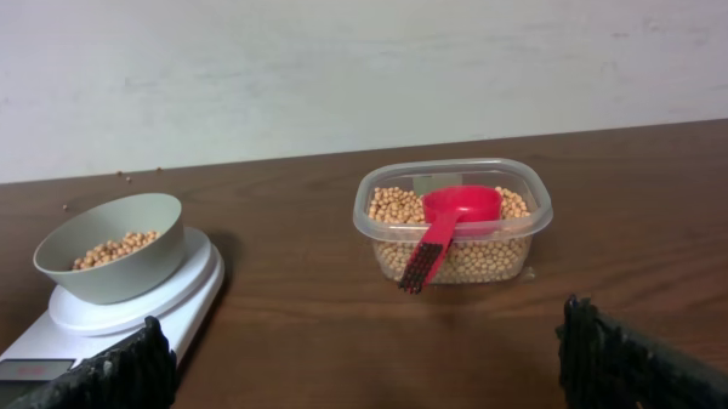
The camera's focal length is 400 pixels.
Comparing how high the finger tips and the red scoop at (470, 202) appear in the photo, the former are lower.
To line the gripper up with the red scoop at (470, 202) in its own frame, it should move 10 centimetres right and 6 centimetres down.
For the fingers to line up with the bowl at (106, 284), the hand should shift 19 centimetres left.
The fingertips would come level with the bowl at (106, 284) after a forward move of 18 centimetres.
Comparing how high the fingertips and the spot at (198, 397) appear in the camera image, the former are higher.
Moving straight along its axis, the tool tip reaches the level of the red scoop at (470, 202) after 24 centimetres.
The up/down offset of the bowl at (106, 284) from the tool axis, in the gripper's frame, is 11 centimetres down.
